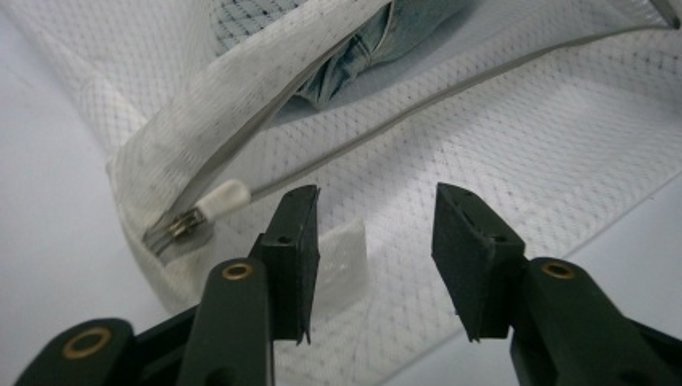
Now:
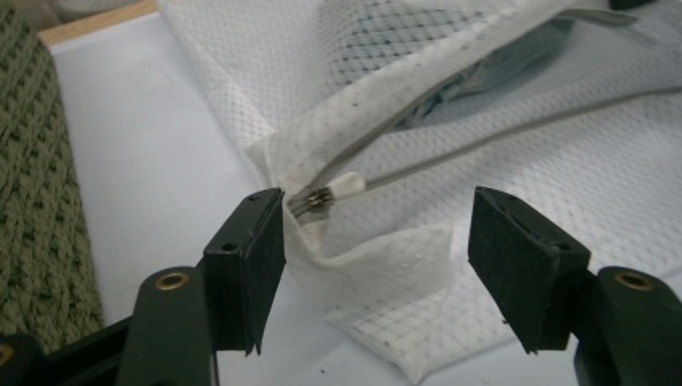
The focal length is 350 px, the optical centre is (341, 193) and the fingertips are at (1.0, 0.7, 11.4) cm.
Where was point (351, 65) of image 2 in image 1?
[226, 45]
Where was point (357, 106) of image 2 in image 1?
[215, 99]
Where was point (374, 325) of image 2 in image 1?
[291, 355]
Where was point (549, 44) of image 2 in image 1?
[458, 0]
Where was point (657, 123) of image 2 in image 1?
[569, 76]
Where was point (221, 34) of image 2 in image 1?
[77, 19]
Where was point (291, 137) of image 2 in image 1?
[135, 152]
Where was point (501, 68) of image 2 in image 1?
[410, 31]
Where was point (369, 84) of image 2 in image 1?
[223, 68]
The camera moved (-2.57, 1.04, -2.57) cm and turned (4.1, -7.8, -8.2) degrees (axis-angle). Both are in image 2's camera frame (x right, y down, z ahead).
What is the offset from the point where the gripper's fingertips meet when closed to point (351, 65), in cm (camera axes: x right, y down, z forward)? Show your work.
Match in image 1: (226, 45)
Lens distortion: small
Without the rotation = (226, 45) rotated by (-4.1, 7.8, 8.2) degrees = (298, 67)
Shift in x = 298 - 351 = -53 px
Pixels from centre = 298 - 341 = -43 px
Depth = (focal length × move right - pixels from centre × move ahead) / shift = (350 × (-2.57) - (-43) × (-2.57)) / (-53) = (-899.5 - 110.51) / (-53) = -1010.01 / (-53) = 19.1 cm
Right of the camera = (x - centre x) × depth / focal length = (351 - 341) × 19.1 / 350 = 0.5 cm
Down from the camera = (y - centre y) × depth / focal length = (65 - 193) × 19.1 / 350 = -7.0 cm
Offset = (right, down, depth) - fingertips = (0.5, -7.0, 19.1) - (1.0, 0.7, 11.4) = (-0.5, -7.7, 7.7) cm
Between the fingers? no
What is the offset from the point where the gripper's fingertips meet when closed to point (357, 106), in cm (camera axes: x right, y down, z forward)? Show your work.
Match in image 1: (215, 99)
Lens distortion: small
Without the rotation = (215, 99) rotated by (-4.1, 7.8, 8.2) degrees = (280, 115)
Shift in x = 280 - 357 = -77 px
Pixels from centre = 280 - 341 = -61 px
Depth = (focal length × move right - pixels from centre × move ahead) / shift = (350 × (-2.57) - (-61) × (-2.57)) / (-77) = (-899.5 - 156.77) / (-77) = -1056.27 / (-77) = 13.7 cm
Right of the camera = (x - centre x) × depth / focal length = (357 - 341) × 13.7 / 350 = 0.6 cm
Down from the camera = (y - centre y) × depth / focal length = (106 - 193) × 13.7 / 350 = -3.4 cm
Offset = (right, down, depth) - fingertips = (0.6, -3.4, 13.7) - (1.0, 0.7, 11.4) = (-0.4, -4.1, 2.3) cm
Between the fingers? no
